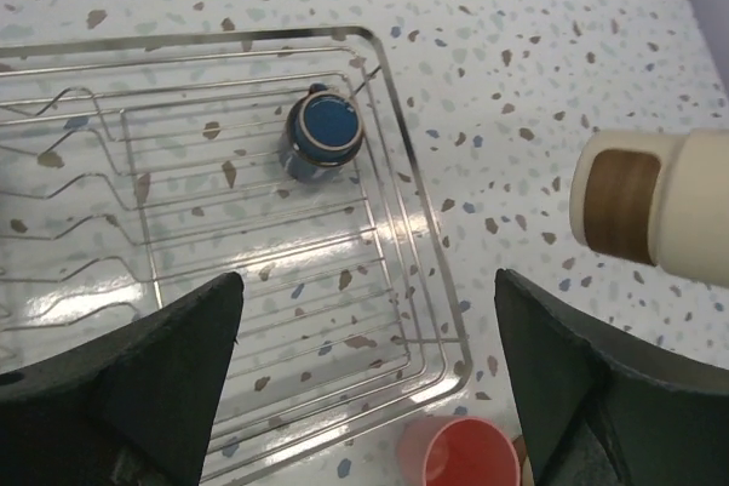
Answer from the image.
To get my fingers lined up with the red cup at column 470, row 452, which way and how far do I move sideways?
0.072 m right
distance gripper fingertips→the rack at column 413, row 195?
0.355 m
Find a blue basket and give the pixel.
I don't see the blue basket anywhere in the frame.
